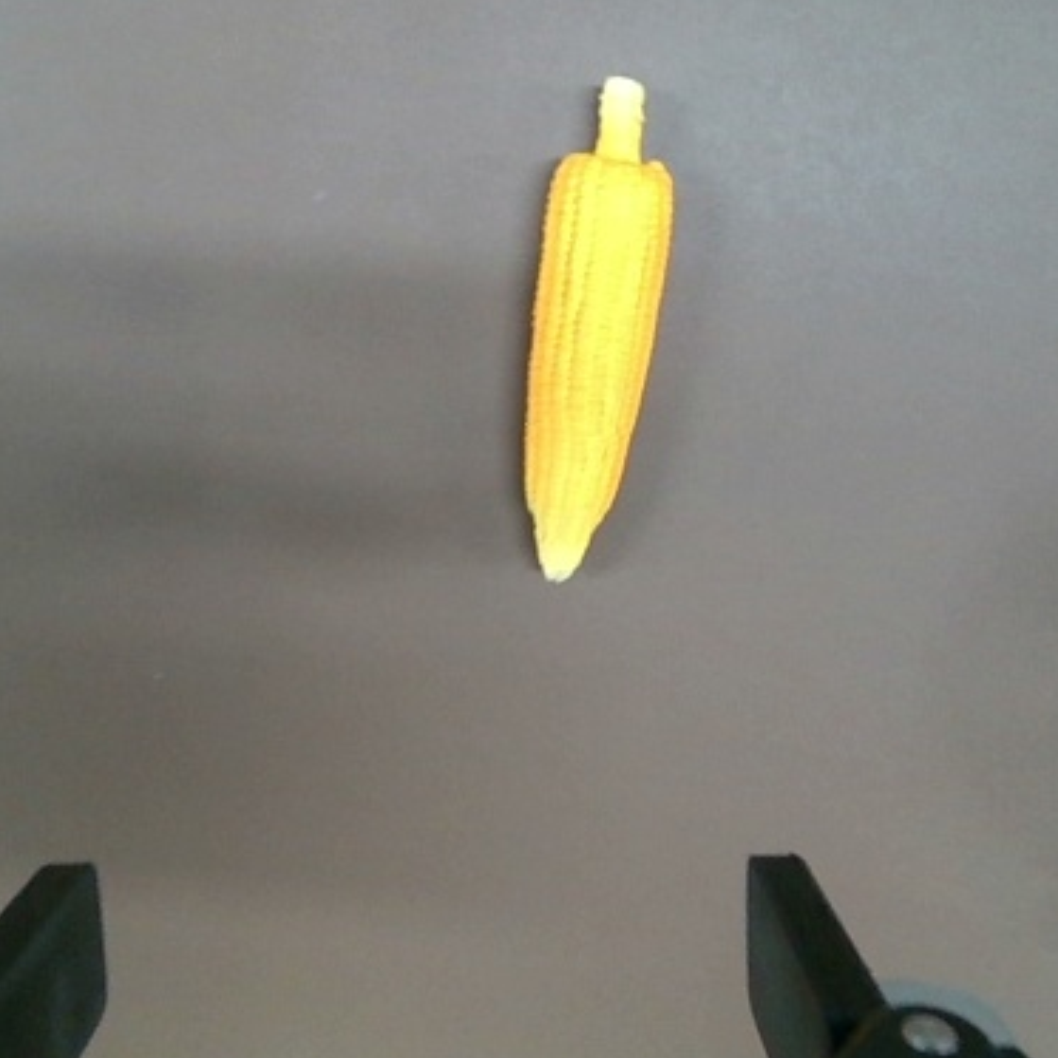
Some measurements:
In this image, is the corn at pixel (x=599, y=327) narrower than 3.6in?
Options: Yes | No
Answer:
Yes
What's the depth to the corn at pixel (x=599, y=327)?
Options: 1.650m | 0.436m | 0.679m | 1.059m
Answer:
0.436m
